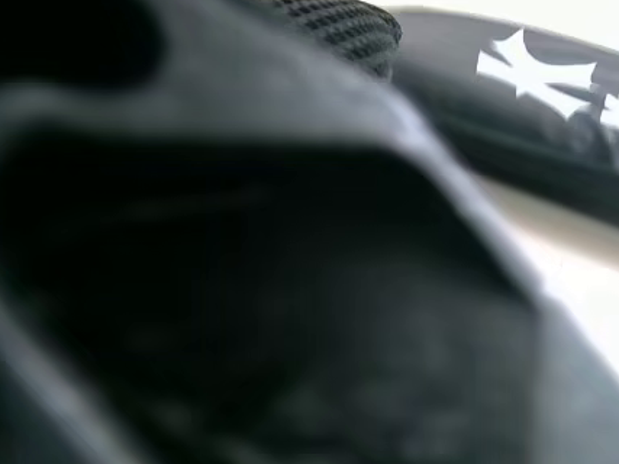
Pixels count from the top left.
line length point (147, 128) to point (193, 57) (millimetres): 14
viewer distance to point (157, 157) (millimetres): 88
more distant of point (26, 428) / point (206, 144): point (206, 144)
point (180, 97) depth from viewpoint (millimetres): 95
